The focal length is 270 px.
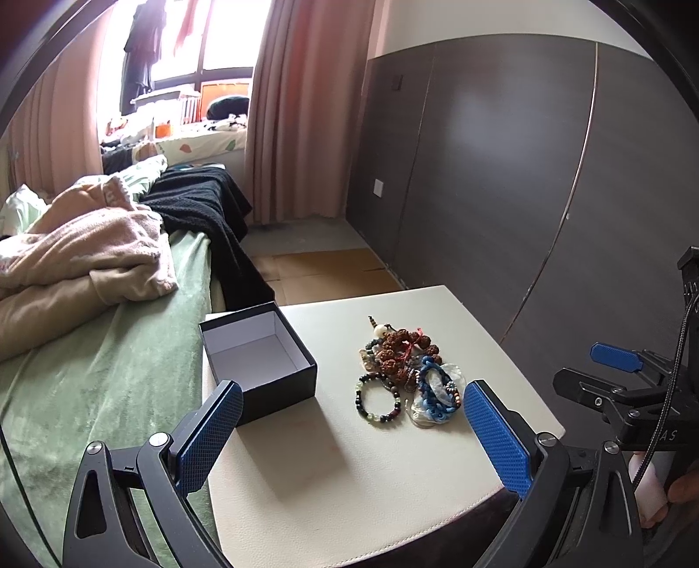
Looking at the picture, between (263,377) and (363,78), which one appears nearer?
(263,377)

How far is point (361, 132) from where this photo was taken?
4.562ft

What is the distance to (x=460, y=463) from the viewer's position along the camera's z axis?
0.782 feet

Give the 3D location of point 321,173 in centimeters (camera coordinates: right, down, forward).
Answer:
(-18.2, -78.9, 149.4)

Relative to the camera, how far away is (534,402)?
30.2 cm

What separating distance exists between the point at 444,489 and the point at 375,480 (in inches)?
2.91

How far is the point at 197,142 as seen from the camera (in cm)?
117.3

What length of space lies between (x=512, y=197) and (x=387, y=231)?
750 mm

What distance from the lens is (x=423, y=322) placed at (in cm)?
41.8

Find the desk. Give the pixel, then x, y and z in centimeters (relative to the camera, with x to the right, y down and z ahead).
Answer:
(349, 471), at (-0.2, 16.4, 22.6)

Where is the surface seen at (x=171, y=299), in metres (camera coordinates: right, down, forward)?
(-0.308, -0.007, 0.386)

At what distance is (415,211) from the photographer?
109.2 cm

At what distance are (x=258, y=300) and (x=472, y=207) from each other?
819mm

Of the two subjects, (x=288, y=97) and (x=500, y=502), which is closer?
(x=500, y=502)

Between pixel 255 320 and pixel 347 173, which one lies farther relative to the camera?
pixel 347 173

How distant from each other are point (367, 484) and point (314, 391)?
0.387ft

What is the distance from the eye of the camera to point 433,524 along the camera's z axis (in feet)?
0.60

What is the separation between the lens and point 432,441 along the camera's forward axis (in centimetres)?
26.2
